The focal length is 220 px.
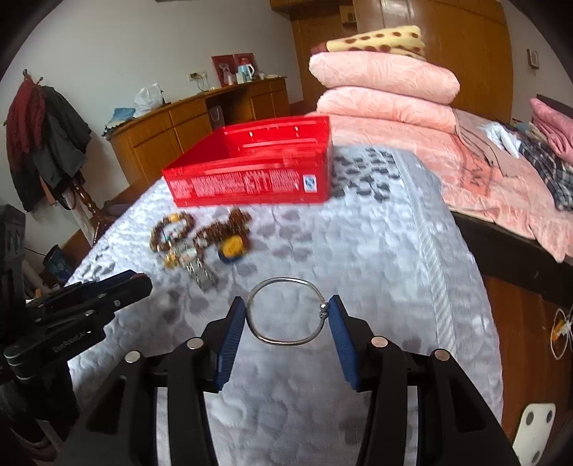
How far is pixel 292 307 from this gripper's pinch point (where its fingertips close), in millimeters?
47

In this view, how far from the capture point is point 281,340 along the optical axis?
154 millimetres

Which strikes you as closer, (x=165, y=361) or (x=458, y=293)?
(x=165, y=361)

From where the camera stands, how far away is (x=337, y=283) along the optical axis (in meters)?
0.184

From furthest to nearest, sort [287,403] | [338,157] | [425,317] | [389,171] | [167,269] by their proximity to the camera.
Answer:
1. [338,157]
2. [389,171]
3. [167,269]
4. [425,317]
5. [287,403]

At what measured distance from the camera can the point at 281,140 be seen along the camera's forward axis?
0.435 m

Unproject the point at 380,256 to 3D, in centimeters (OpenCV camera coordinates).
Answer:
(8.9, 1.2, 19.7)

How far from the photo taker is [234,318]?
0.093 metres

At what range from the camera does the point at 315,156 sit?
0.755 ft

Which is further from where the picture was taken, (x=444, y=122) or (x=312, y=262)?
(x=444, y=122)

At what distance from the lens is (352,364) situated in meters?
0.068

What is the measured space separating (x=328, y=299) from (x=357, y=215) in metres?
0.117

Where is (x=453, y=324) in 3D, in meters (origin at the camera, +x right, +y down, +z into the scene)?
(0.133, 0.064, 0.130)

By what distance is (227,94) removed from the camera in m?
1.891

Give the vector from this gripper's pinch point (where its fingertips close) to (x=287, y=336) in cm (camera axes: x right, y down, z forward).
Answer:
(0.0, 3.2, 2.6)

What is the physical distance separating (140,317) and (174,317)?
0.147 ft

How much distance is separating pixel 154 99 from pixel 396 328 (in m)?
1.953

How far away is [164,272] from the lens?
0.224 m

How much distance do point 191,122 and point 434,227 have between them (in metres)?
1.885

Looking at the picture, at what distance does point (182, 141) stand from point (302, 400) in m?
1.868

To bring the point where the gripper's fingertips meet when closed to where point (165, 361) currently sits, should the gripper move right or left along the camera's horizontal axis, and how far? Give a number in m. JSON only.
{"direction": "left", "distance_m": 0.046}

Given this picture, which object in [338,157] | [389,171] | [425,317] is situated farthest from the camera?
[338,157]

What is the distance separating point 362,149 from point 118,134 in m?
1.702

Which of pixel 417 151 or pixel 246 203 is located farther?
pixel 417 151

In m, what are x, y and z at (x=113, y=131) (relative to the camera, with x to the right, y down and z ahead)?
(-1.248, -0.817, 1.057)

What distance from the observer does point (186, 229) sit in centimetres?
26.8

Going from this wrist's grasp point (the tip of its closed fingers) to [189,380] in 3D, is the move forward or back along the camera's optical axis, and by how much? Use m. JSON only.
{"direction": "back", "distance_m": 0.076}
